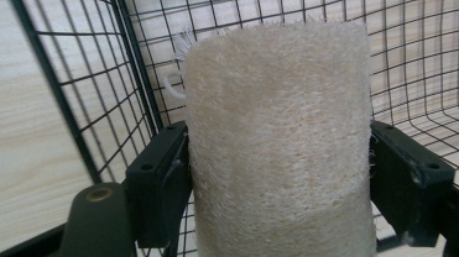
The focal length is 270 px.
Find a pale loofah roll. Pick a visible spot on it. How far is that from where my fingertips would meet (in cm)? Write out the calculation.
Where the fingertips would meet: at (274, 139), depth ≈ 11.4 cm
Pale loofah roll: at (278, 106), depth ≈ 6.4 cm
Forward = object depth − fingertip depth = 6.4 − 11.4 = -5.0 cm
Right of the fingertips ≈ -0.3 cm
Down from the fingertips ≈ -1.1 cm
Distance = √(forward² + right² + down²) = √((-5.0)² + (-0.3)² + (-1.1)²) = 5.1 cm
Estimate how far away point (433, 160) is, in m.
0.071
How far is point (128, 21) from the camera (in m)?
0.136
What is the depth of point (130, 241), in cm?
5.1
